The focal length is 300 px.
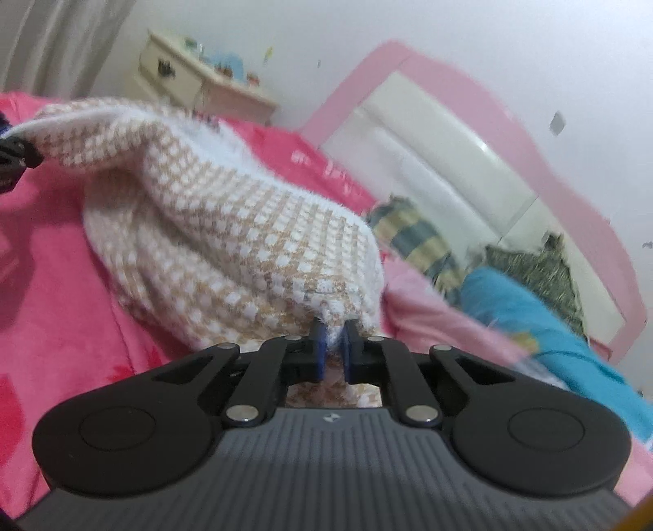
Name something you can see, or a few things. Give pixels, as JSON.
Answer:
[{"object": "turquoise cloth", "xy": [530, 314]}, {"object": "pink bedspread", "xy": [53, 286]}, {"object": "headboard", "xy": [449, 163]}, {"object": "striped cloth", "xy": [420, 241]}]

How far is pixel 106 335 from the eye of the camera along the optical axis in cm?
17.4

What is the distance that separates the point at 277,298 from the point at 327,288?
0.078 ft

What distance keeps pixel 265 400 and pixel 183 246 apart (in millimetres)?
127

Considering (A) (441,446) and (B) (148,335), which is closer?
(A) (441,446)

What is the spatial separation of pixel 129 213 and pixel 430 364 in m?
0.204

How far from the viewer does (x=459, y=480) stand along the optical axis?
42 mm

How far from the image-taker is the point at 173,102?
77.2 centimetres

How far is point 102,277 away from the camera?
0.636ft

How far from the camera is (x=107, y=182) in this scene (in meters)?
0.175

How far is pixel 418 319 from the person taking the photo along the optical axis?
345 millimetres

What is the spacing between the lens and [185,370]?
78mm

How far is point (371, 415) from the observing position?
0.204ft

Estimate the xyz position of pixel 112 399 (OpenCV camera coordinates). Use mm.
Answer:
(-55, 30, 57)

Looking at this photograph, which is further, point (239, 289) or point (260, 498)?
point (239, 289)

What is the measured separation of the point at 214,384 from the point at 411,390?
5.1 centimetres

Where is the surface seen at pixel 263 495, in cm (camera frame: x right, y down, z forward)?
(-1.2, 3.7, 4.1)

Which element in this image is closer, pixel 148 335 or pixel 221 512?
pixel 221 512
